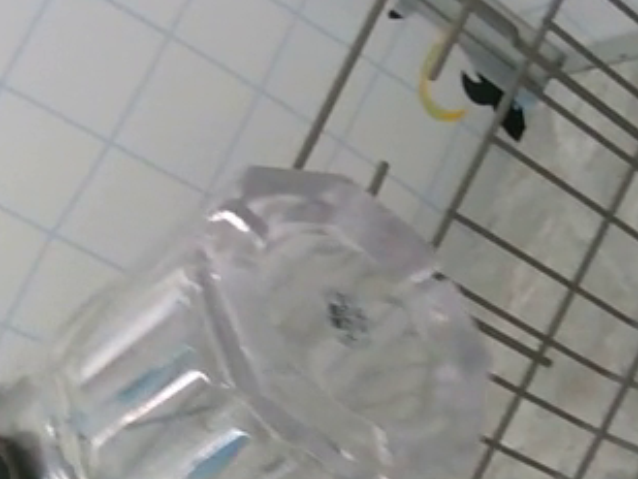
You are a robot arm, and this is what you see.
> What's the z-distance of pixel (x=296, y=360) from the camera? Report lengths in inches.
5.1 inches
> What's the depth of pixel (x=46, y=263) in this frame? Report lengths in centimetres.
59.3 centimetres
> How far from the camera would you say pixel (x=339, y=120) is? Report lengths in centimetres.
68.4 centimetres
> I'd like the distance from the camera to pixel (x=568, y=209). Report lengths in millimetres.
583 millimetres
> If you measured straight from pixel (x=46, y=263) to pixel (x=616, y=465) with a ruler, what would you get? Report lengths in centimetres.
41.0 centimetres
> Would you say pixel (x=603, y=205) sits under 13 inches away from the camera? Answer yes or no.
No
